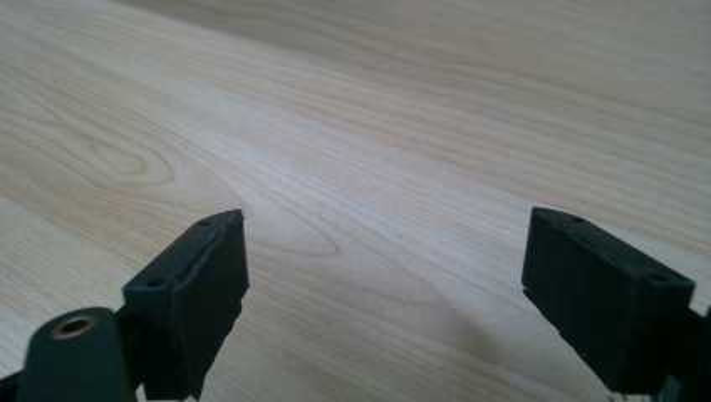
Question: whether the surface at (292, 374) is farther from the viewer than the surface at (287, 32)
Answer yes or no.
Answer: No.

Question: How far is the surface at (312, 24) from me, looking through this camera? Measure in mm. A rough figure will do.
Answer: ~210 mm.

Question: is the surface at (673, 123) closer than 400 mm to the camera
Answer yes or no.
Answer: Yes.

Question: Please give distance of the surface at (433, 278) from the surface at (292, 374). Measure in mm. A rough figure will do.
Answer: ~55 mm.

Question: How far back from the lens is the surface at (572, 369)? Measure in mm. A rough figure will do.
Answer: ~111 mm.

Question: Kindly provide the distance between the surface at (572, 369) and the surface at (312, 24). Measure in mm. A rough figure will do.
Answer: ~204 mm.

